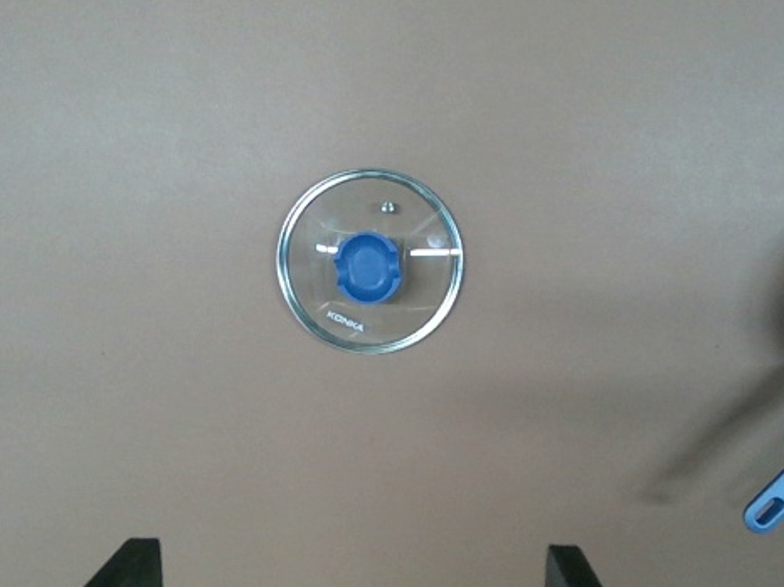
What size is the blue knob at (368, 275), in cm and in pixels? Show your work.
Actual size ≈ 6.1 cm
Opposite edges: (368, 232), (368, 303)
Size in the image = 303 − 232 = 71 px
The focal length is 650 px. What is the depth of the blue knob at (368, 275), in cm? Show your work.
Distance from the camera = focal length × actual size ÷ size in the image = 650 × 6.1 ÷ 71 = 55.8 cm
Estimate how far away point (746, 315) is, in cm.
62.4
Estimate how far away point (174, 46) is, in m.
0.579
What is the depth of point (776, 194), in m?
0.603
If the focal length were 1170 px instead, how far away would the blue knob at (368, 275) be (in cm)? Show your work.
Distance from the camera = focal length × actual size ÷ size in the image = 1170 × 6.1 ÷ 71 = 100.5 cm
